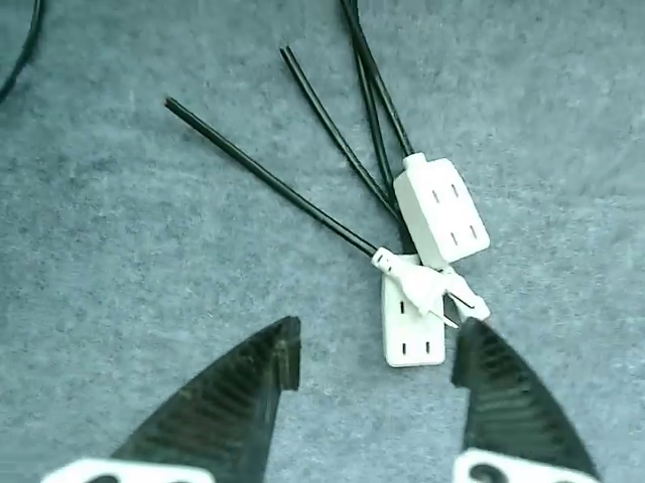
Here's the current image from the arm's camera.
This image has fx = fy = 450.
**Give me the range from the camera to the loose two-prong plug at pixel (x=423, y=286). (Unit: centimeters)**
Roughly 21.8 centimeters from the viewpoint.

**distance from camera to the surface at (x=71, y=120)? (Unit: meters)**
It's roughly 0.234 meters from the lens.

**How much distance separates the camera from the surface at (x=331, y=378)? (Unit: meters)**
The camera is 0.256 meters from the surface at (x=331, y=378).

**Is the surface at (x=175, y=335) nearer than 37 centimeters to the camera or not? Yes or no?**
Yes

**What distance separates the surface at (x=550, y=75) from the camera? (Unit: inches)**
The depth is 9.3 inches.

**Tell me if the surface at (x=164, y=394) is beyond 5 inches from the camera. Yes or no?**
Yes

